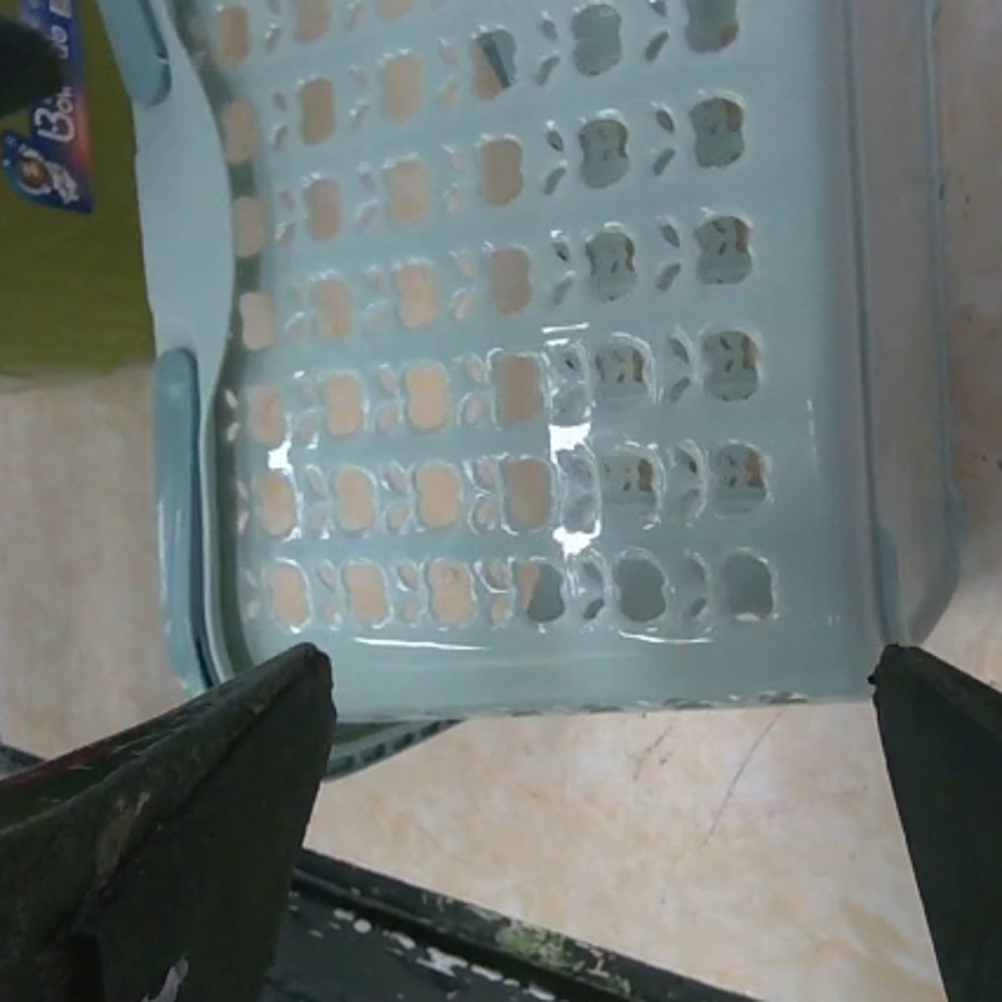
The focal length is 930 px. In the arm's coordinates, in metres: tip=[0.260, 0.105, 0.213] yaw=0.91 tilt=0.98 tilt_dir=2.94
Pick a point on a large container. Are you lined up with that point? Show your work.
Large container: pixel (546, 259)
Going straight down, the gripper lands at: (732, 632)
Error right in the picture ≈ -0.033 m
Error up in the picture ≈ 0.075 m
Picture right, in the arm's axes = (cos(yaw), sin(yaw)) = (cos(0.91), sin(0.91)) = (0.614, 0.790)
Picture up, in the arm's axes = (-sin(yaw), cos(yaw)) = (-0.790, 0.614)
Move = error right * picture right + error up * picture up = -0.033 * (0.614, 0.790) + 0.075 * (-0.790, 0.614) = (-0.080, 0.020) m
Goal = tip + move = (0.260, 0.105) + (-0.080, 0.020) = (0.180, 0.125) m
Length of the move = sqrt((-0.080)^2 + 0.020^2) = 0.082 m
Lined up (within 0.02 m)? 0.082 >= 0.02, so no
